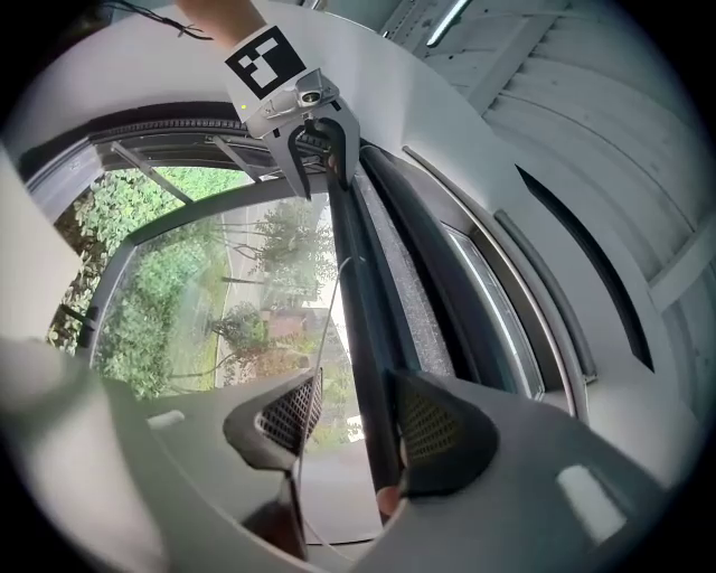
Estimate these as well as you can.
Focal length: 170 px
I want to know how far the bar seen at [364, 325] is from the camera. Answer in a sentence.
Answer: Seen from the camera, the bar seen at [364, 325] lies at a depth of 11.0 cm.
Checking: how far is the point at [495, 265] from my camera right now? Answer in a sentence.
Answer: Measured from the camera, the point at [495, 265] is 62.4 cm away.
How far is the point at [442, 252] from me, looking through this camera? Answer in a sentence.
Answer: The depth at the point at [442, 252] is 15.5 cm.
Please give distance of the bar seen at [364, 325] from the point at [411, 403]. Answer in a sentence.
Answer: The actual distance between the bar seen at [364, 325] and the point at [411, 403] is close to 5.4 cm.
Tell me the distance between the camera and the point at [450, 308]. Answer in a sentence.
Answer: Relative to the camera, the point at [450, 308] sits at a depth of 13.8 cm.
Determine whether the point at [411, 403] is positioned at a distance of less than 5 cm from the camera.
Answer: No.
Figure out whether the point at [410, 233] or the point at [217, 159] is nearer the camera. Answer in a sentence.
Answer: Between the point at [410, 233] and the point at [217, 159], the nearer to the camera turns out to be the point at [410, 233].
